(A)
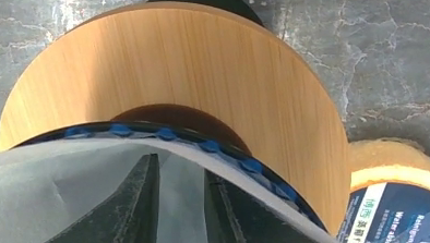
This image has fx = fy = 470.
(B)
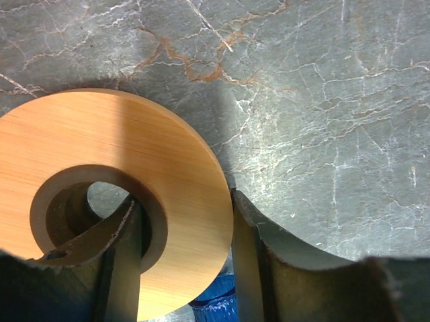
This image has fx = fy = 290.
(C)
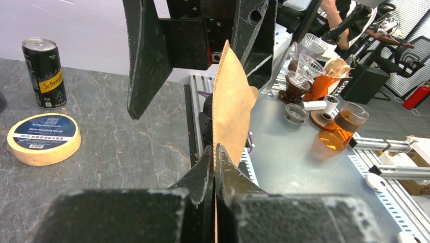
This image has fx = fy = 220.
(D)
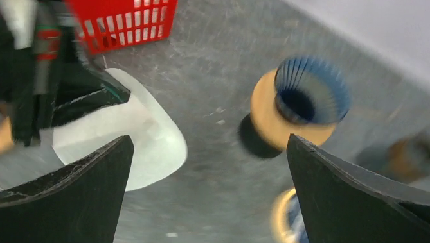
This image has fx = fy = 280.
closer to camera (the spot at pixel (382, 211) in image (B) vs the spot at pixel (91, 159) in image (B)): spot at pixel (91, 159) in image (B)
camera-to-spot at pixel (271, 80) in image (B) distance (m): 0.13
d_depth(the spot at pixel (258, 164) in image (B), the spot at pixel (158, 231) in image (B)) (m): 0.02
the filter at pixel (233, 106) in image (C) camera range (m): 0.14
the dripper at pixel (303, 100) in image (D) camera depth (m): 0.38
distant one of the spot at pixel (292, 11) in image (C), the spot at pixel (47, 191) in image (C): spot at pixel (292, 11) in image (C)
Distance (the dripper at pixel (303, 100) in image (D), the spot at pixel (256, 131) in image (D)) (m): 0.10
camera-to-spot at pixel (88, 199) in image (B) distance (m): 0.15
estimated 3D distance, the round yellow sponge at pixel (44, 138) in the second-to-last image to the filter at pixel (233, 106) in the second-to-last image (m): 0.42
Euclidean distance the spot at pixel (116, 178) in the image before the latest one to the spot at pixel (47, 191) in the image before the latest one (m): 0.11
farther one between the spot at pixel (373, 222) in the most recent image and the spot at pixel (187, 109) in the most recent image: spot at pixel (187, 109) in the most recent image
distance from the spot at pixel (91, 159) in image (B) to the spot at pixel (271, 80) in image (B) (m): 0.09
